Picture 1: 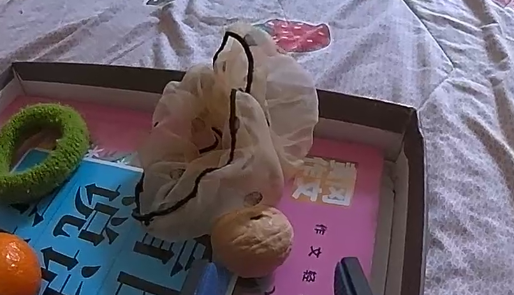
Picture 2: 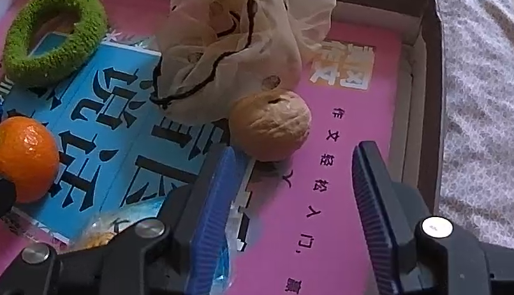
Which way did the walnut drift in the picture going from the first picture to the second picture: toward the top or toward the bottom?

toward the top

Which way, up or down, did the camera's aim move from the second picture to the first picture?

up

